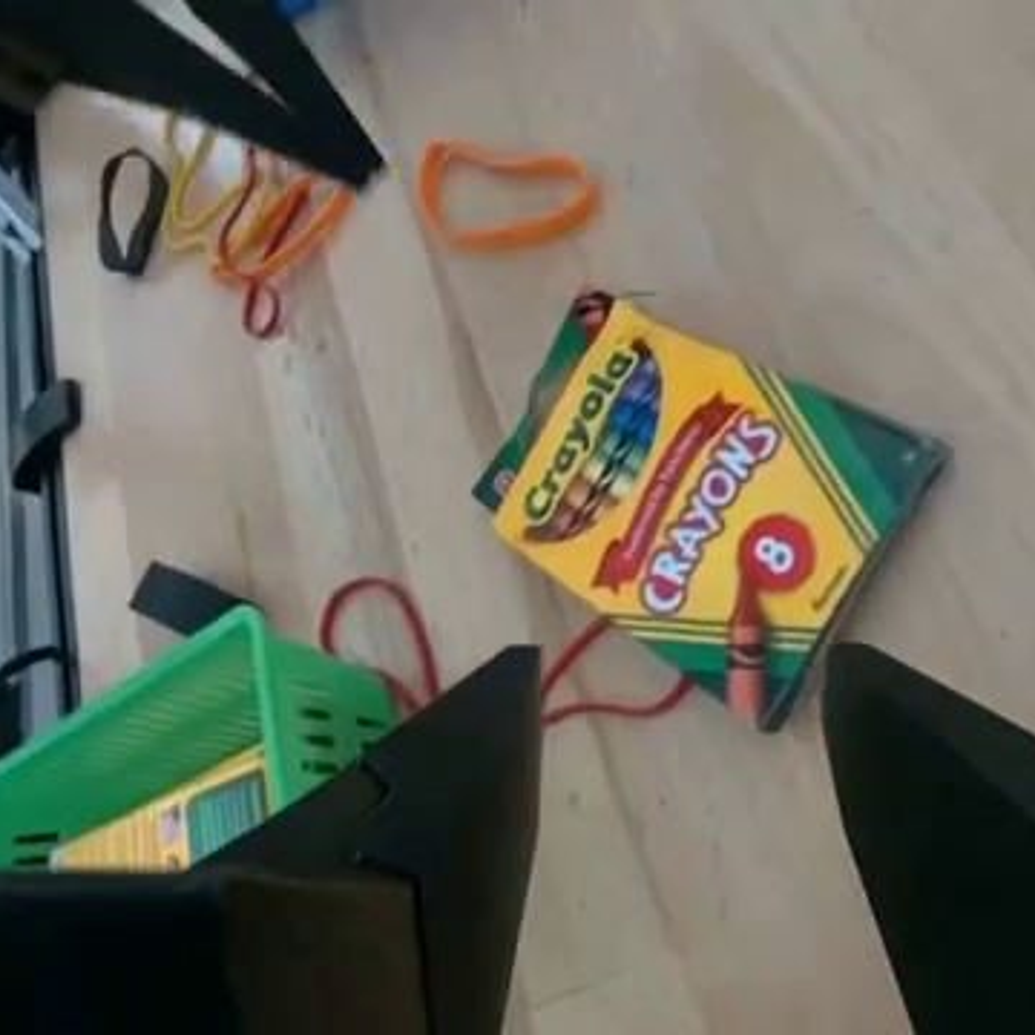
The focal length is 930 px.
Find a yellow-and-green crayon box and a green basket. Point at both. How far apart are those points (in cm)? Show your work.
Yellow-and-green crayon box: at (691, 475), depth ≈ 22.0 cm
Green basket: at (162, 751), depth ≈ 28.4 cm
Offset in the image plane ≈ 17.5 cm
Depth offset = 28.4 - 22.0 = 6.4 cm
Distance = sqrt(offset in the image plane^2 + depth offset^2) = sqrt(17.5^2 + 6.4^2) = 18.6 cm
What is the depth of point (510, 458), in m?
0.264
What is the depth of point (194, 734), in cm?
27.7
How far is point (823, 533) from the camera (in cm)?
19.9
